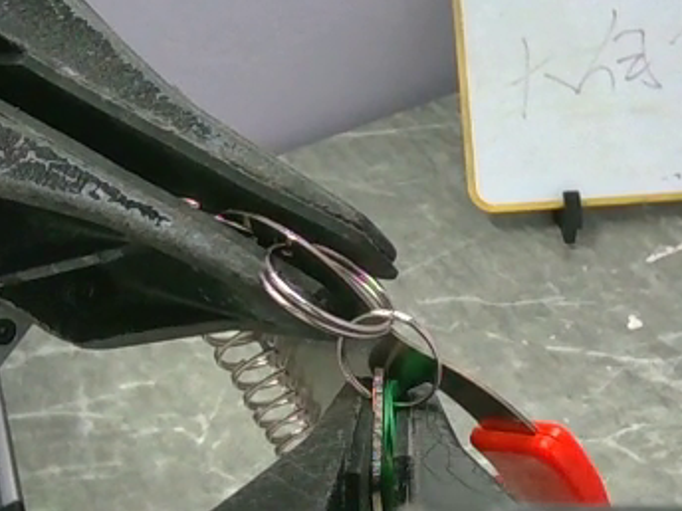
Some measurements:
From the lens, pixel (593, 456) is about 19.1 in away.
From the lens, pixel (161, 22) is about 25.5 in away.
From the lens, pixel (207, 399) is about 22.1 in away.
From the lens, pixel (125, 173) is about 5.5 in away.
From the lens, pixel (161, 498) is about 20.1 in away.
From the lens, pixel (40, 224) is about 5.7 in away.
